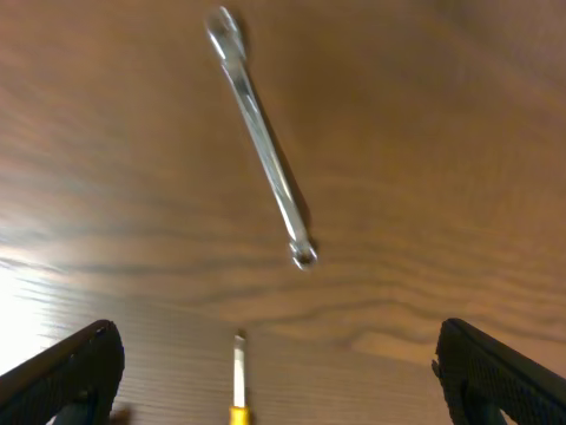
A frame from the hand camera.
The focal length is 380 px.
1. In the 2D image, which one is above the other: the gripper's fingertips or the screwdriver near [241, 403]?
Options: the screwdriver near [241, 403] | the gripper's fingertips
the gripper's fingertips
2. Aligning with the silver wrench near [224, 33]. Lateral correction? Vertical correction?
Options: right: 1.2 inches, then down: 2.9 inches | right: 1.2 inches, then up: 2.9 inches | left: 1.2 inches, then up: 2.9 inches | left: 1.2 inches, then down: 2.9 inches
left: 1.2 inches, then up: 2.9 inches
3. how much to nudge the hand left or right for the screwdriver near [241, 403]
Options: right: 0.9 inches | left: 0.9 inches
left: 0.9 inches
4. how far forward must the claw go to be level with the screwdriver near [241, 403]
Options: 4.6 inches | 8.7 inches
4.6 inches
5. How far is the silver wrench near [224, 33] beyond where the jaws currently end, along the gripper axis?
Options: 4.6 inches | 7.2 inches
7.2 inches
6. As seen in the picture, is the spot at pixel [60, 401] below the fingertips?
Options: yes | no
yes
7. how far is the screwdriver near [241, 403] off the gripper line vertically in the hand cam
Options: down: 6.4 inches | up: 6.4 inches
down: 6.4 inches
